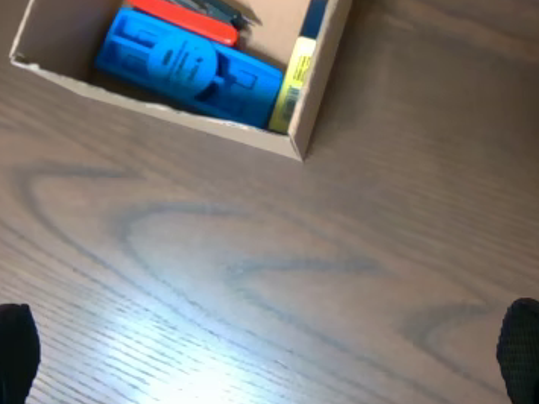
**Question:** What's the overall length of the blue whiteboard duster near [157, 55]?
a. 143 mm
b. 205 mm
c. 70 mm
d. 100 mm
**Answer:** a. 143 mm

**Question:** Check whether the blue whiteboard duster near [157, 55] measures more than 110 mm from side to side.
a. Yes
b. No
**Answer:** b. No

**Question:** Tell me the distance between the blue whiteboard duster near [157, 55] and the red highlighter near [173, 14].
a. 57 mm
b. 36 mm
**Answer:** b. 36 mm

